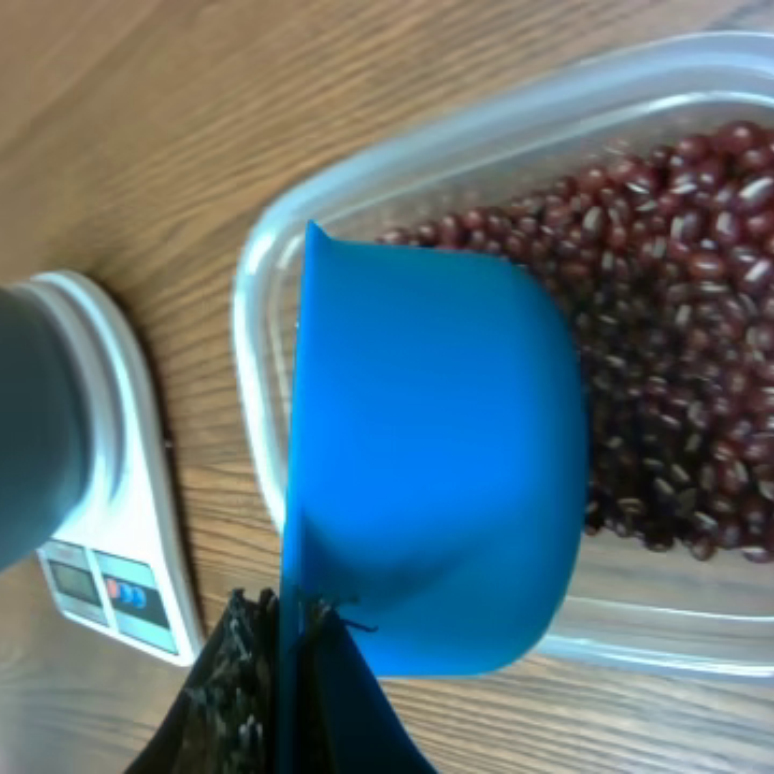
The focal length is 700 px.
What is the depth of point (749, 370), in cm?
14.5
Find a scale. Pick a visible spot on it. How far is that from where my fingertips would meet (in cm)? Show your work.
Where the fingertips would meet: pixel (297, 639), depth ≈ 9.5 cm
Scale: pixel (112, 555), depth ≈ 39.5 cm
Forward = object depth - fingertip depth = 39.5 - 9.5 = 30.0 cm
Right of the fingertips ≈ -10.5 cm
Down from the fingertips ≈ 6.3 cm
Total distance = √(forward² + right² + down²) = √(30.0² + (-10.5)² + 6.3²) = 32.4 cm
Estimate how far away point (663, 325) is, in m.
0.160
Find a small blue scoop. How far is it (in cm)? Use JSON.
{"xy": [388, 514], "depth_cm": 9.9}
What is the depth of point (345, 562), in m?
0.097
